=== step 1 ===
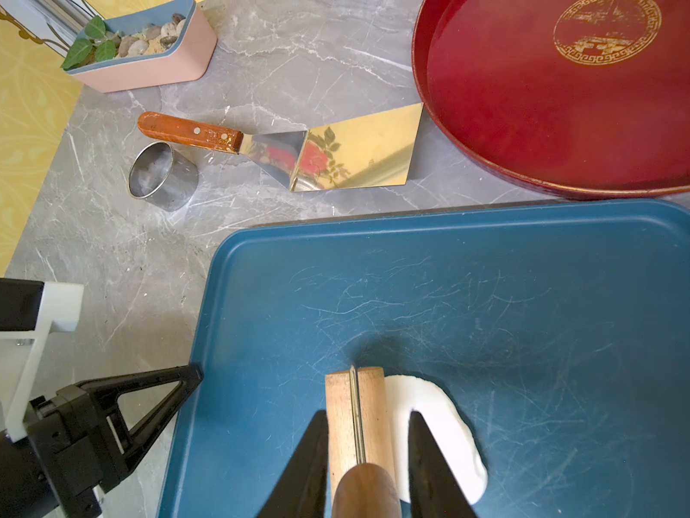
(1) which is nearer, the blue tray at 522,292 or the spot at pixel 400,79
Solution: The blue tray at 522,292
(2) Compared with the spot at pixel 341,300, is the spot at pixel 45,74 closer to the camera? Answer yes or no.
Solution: No
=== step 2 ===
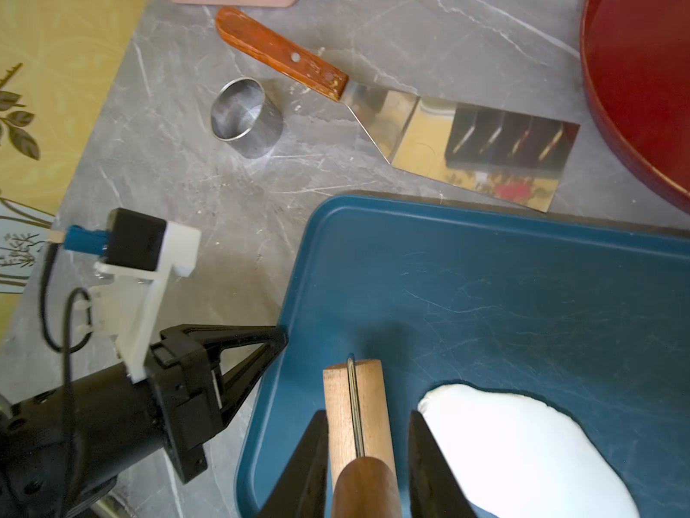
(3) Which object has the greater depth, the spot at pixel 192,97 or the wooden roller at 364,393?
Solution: The spot at pixel 192,97
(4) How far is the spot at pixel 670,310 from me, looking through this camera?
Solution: 0.169 m
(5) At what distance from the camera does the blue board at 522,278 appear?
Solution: 0.204 m
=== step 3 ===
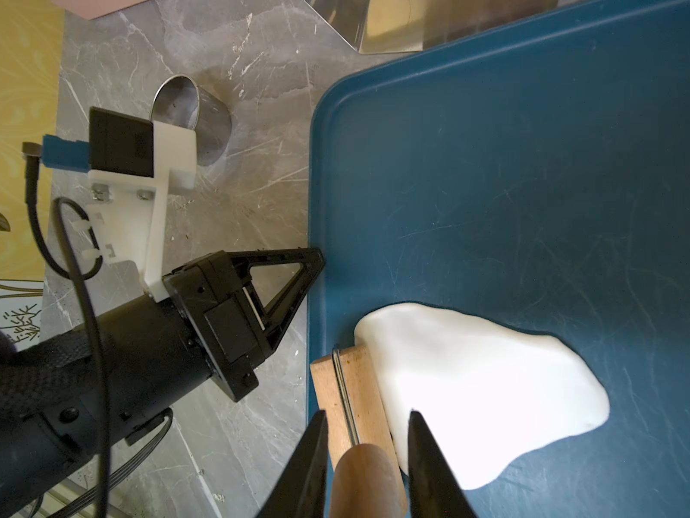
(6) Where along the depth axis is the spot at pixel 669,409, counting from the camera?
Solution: 0.135 m
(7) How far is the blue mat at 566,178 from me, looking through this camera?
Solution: 0.161 m
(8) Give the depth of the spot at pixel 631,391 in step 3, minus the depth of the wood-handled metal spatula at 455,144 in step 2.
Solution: -0.108 m
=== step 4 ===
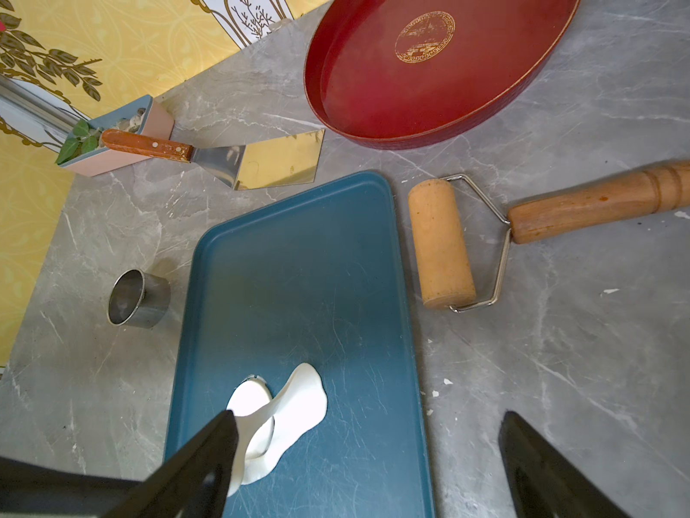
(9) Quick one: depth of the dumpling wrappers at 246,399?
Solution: 0.286 m
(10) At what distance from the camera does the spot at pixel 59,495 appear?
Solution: 0.106 m
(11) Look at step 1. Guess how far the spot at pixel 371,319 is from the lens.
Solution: 0.223 m
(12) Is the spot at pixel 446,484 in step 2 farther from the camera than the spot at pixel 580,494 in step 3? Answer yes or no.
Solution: No
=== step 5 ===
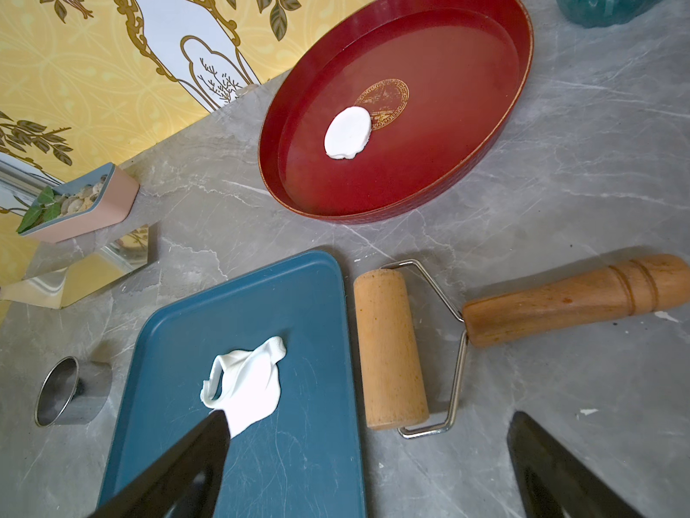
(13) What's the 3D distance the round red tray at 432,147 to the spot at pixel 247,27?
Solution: 0.372 m
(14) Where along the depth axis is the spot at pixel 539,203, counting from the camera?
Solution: 0.211 m
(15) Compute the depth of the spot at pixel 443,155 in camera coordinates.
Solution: 0.263 m
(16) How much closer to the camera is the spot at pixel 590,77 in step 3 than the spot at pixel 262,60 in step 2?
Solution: 0.097 m
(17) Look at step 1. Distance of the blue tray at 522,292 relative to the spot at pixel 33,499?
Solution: 0.314 m
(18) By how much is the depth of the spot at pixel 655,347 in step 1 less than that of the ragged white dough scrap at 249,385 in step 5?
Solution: 0.096 m
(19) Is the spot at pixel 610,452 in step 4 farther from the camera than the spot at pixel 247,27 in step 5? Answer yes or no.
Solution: No
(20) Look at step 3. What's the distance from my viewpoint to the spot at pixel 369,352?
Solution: 0.194 m
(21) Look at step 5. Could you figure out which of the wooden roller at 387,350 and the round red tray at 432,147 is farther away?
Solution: The round red tray
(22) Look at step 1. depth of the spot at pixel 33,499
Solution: 0.176 m
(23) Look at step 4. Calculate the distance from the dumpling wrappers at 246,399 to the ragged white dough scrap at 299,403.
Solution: 0.061 m
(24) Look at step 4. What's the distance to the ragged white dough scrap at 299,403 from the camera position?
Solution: 0.261 m
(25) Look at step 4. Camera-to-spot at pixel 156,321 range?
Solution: 0.397 m
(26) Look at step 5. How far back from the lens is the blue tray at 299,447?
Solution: 0.223 m
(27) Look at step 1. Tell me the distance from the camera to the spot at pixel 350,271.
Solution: 0.240 m
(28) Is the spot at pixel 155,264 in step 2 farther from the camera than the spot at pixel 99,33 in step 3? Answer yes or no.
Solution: No
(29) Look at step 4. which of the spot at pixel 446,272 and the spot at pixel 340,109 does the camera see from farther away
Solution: The spot at pixel 340,109
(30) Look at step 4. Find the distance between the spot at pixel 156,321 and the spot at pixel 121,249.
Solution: 0.180 m
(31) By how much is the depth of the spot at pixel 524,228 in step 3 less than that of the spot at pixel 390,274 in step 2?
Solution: 0.073 m
